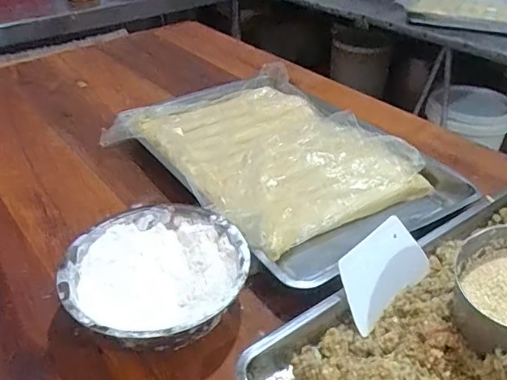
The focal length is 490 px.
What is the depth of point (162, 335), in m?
0.58
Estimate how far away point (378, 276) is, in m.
0.61
